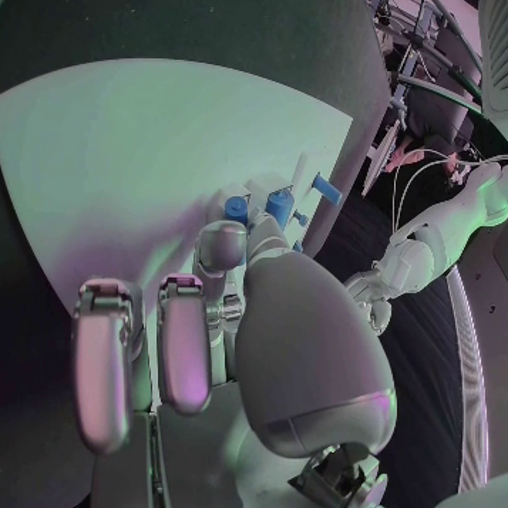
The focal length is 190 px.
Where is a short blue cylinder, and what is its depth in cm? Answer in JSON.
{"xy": [279, 204], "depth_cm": 15.0}
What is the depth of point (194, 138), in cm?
8.9
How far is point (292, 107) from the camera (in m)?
0.135
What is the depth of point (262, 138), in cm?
13.0
